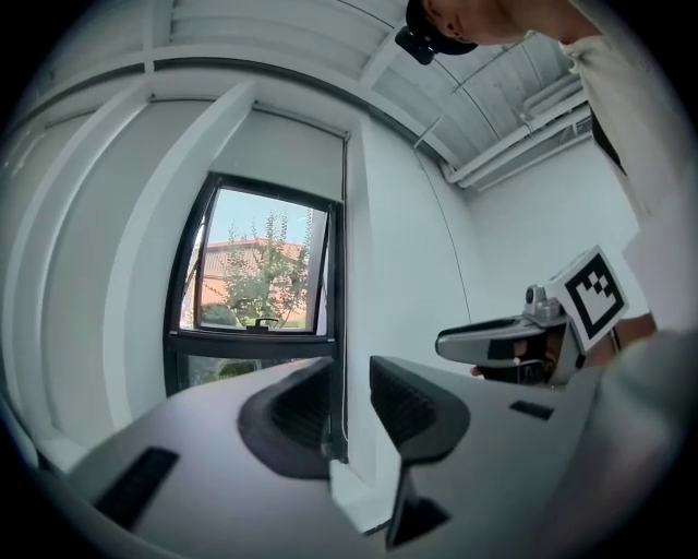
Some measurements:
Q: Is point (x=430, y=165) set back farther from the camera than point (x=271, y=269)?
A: Yes.
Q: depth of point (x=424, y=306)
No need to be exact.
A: Looks like 71 centimeters.
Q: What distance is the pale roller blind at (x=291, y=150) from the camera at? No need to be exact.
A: 80 centimeters.
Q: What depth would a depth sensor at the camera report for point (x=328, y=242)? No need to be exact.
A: The camera is 86 centimeters from point (x=328, y=242).
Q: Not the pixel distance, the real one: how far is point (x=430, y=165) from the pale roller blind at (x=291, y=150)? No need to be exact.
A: About 127 centimeters.
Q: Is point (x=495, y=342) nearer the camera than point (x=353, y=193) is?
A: Yes.
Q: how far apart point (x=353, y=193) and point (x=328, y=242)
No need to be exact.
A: Approximately 31 centimeters.
